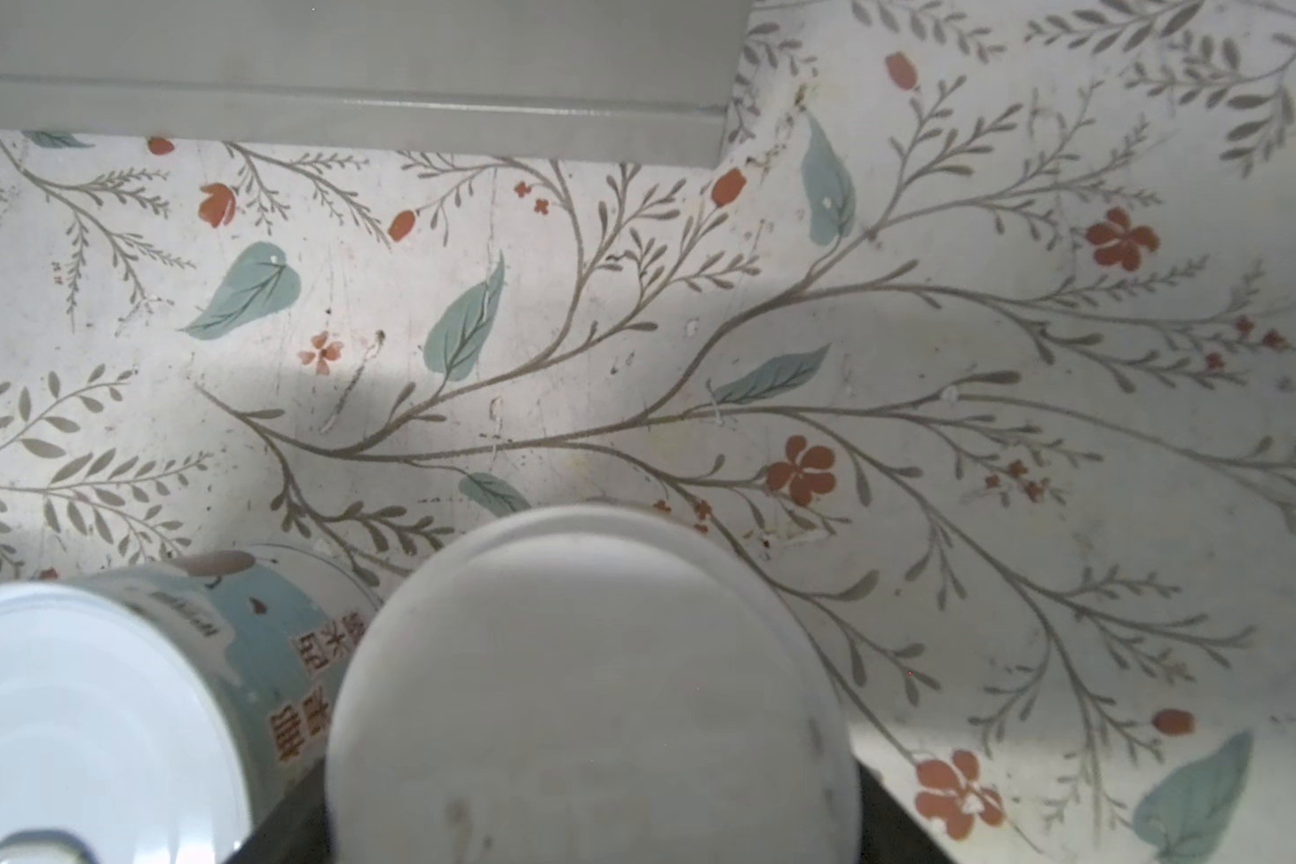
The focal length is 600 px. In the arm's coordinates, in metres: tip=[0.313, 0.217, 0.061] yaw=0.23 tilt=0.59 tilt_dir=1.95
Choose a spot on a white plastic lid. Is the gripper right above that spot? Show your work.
White plastic lid: at (631, 827)
Spot straight below the gripper: (585, 775)
Offset right in the image ≈ 0.008 m
Offset up in the image ≈ 0.005 m, ignoring height (the point only appears below the landing spot because of the viewpoint)
Image right, in the arm's axes = (cos(yaw), sin(yaw)) = (cos(0.23), sin(0.23)) = (0.974, 0.228)
Image up, in the arm's axes = (-sin(yaw), cos(yaw)) = (-0.228, 0.974)
Move = offset right × image right + offset up × image up = 0.008 × (0.974, 0.228) + 0.005 × (-0.228, 0.974) = (0.007, 0.007) m
Target = tip + move = (0.313, 0.217) + (0.007, 0.007) = (0.320, 0.224) m
Distance to move = √(0.007² + 0.007²) = 0.010 m
Lined up (within 0.02 m)? 0.010 < 0.02, so yes
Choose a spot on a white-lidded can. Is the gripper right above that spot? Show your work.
White-lidded can: at (110, 711)
Spot straight below the gripper: (585, 775)
Offset right in the image ≈ -0.073 m
Offset up in the image ≈ 0.010 m
Image right, in the arm's axes = (cos(yaw), sin(yaw)) = (cos(0.23), sin(0.23)) = (0.974, 0.228)
Image up, in the arm's axes = (-sin(yaw), cos(yaw)) = (-0.228, 0.974)
Move = offset right × image right + offset up × image up = -0.073 × (0.974, 0.228) + 0.010 × (-0.228, 0.974) = (-0.073, -0.007) m
Target = tip + move = (0.313, 0.217) + (-0.073, -0.007) = (0.240, 0.210) m
Distance to move = √((-0.073)² + (-0.007)²) = 0.073 m
Lined up (within 0.02 m)? 0.073 ≥ 0.02, so no
